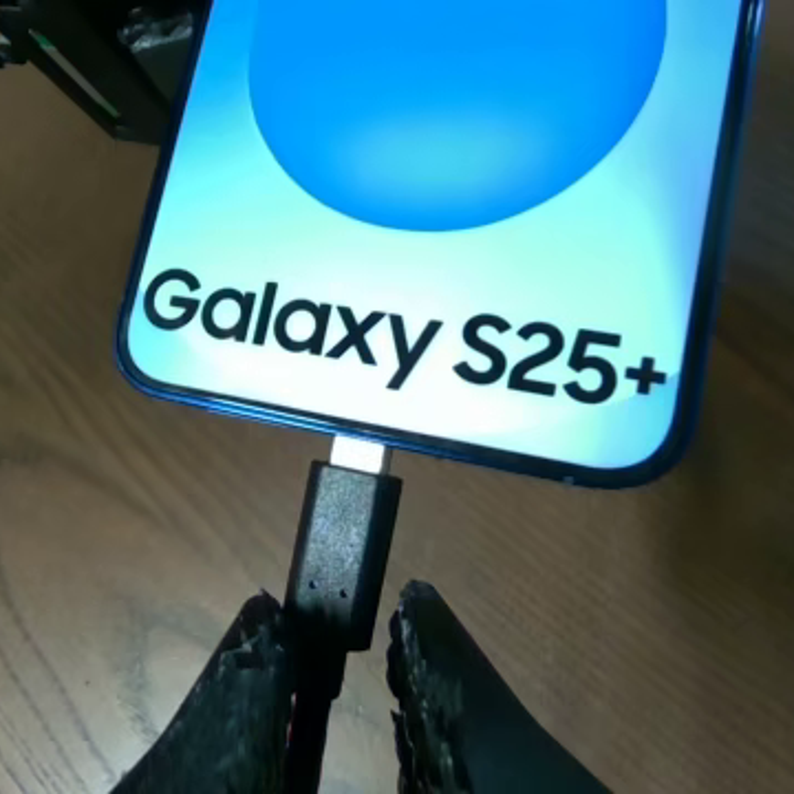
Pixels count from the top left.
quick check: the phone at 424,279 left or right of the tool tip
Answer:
right
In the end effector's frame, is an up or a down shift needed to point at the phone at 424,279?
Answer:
up
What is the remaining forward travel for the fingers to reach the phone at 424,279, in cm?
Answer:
0.5 centimetres
